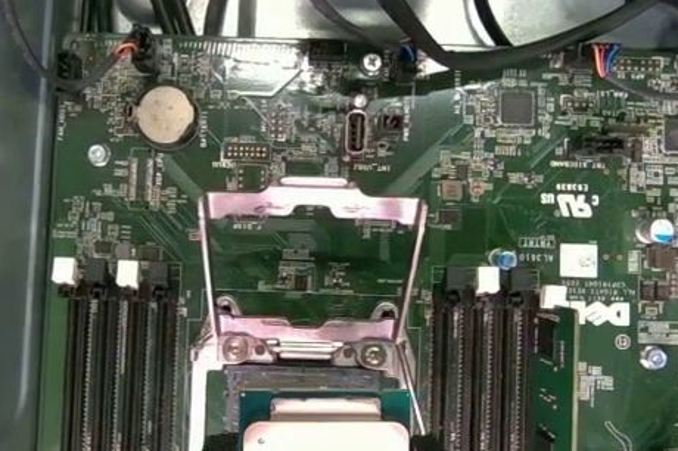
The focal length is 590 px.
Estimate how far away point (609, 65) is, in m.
0.19
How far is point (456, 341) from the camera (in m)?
0.20
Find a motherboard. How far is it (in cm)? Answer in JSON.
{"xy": [526, 236], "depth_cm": 20.3}
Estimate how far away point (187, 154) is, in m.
0.20
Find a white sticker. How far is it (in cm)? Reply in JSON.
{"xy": [577, 258], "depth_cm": 20.2}
